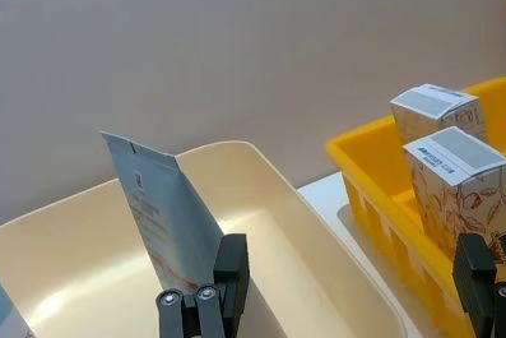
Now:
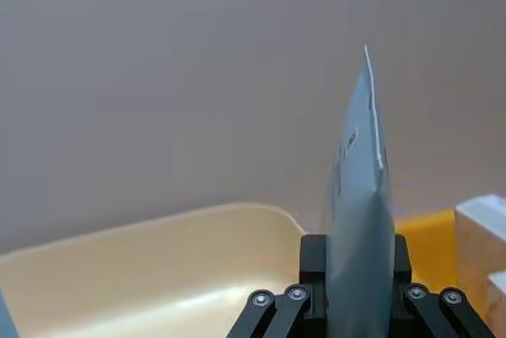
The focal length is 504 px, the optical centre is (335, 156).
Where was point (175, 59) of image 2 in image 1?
[117, 20]
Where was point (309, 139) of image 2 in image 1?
[262, 74]
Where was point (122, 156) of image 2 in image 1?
[93, 118]
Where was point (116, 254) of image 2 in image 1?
[107, 206]
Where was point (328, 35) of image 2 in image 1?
out of view
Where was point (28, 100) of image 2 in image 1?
out of view
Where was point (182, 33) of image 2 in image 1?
out of view
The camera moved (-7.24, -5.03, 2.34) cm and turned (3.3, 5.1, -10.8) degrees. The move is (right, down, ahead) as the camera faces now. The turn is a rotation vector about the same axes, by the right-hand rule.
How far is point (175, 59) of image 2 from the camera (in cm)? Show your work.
In image 1: (117, 20)
Lens distortion: small
Without the rotation = (117, 20) rotated by (-3.3, -5.1, 10.8) degrees = (94, 2)
Disparity in x = 94 − 175 = -81 px
Pixels from centre = 94 − 335 = -241 px
Depth = (focal length × move right − pixels from centre × move ahead) / disparity = (504 × (-7.24) − (-241) × 2.34) / (-81) = (-3648.96 − (-563.94)) / (-81) = -3085.02 / (-81) = 38.1 cm
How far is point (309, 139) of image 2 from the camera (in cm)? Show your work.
In image 1: (262, 74)
Lens distortion: small
Without the rotation = (262, 74) rotated by (-3.3, -5.1, 10.8) degrees = (231, 86)
Disparity in x = 231 − 309 = -78 px
Pixels from centre = 231 − 335 = -104 px
Depth = (focal length × move right − pixels from centre × move ahead) / disparity = (504 × (-7.24) − (-104) × 2.34) / (-78) = (-3648.96 − (-243.36)) / (-78) = -3405.6 / (-78) = 43.7 cm
